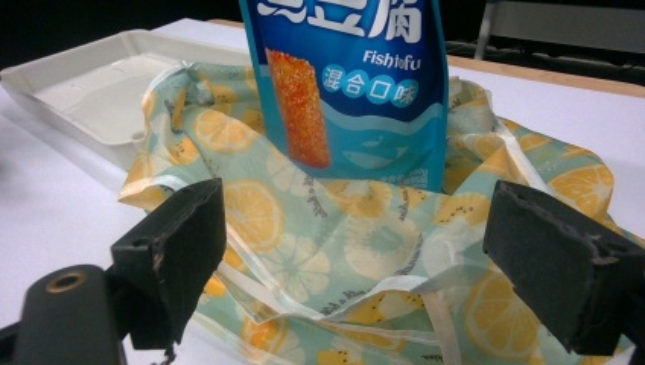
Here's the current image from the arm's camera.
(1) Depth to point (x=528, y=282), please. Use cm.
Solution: Depth: 8cm.
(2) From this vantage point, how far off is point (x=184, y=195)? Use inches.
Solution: Maybe 3in.
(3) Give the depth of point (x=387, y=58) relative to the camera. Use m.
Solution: Around 0.18m.
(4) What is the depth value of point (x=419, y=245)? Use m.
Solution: I'd estimate 0.13m.
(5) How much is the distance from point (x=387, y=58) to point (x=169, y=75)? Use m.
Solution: Somewhere around 0.15m.
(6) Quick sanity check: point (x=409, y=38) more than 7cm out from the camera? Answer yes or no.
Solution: yes
